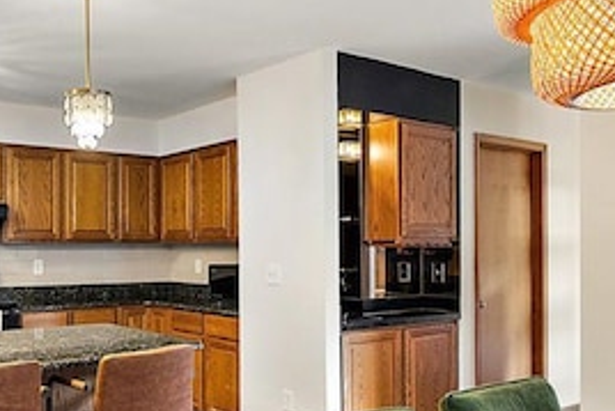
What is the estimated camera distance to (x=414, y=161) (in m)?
4.37

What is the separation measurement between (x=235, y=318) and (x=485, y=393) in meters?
2.67

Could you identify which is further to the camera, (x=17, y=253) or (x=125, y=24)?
(x=17, y=253)

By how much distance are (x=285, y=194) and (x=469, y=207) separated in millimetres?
1350

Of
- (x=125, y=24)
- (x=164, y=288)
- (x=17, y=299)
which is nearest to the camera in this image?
(x=125, y=24)

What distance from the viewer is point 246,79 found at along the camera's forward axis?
4387mm

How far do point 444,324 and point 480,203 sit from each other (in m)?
0.93

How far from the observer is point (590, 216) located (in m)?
3.92

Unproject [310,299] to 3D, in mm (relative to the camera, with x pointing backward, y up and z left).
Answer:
(-3905, -542, 3)

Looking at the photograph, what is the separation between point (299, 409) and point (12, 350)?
6.53 feet

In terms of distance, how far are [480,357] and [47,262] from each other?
128 inches

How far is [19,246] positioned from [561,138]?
4181mm

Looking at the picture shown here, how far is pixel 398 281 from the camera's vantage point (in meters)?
4.53

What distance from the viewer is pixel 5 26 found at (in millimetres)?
3178

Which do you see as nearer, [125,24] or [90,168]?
[125,24]

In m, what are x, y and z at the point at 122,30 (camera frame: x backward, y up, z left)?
(-3.38, 0.89, 0.95)

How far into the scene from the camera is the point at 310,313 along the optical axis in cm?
390

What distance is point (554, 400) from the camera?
2.16m

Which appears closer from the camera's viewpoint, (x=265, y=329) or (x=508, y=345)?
(x=265, y=329)

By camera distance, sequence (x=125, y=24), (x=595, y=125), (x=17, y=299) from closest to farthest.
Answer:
(x=125, y=24), (x=595, y=125), (x=17, y=299)

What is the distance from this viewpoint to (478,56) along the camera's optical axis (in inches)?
169

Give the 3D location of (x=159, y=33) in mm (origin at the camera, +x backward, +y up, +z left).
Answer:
(-3467, 888, 777)

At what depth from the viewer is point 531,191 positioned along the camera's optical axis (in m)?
5.48
